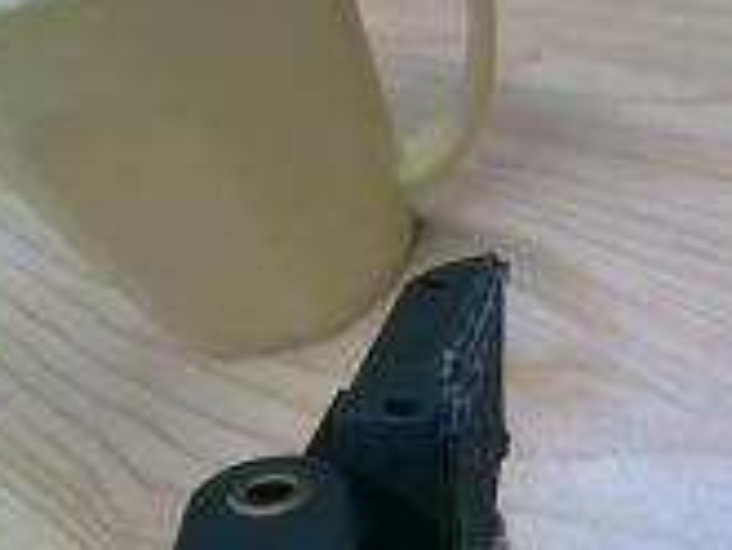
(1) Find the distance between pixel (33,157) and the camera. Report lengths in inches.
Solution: 7.6 in
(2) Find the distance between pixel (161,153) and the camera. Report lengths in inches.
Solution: 7.5 in
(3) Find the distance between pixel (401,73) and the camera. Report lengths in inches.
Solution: 12.0 in
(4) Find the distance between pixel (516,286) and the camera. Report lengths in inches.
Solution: 8.9 in
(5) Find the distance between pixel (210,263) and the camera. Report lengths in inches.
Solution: 8.4 in
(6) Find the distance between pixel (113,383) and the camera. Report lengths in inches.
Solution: 10.0 in
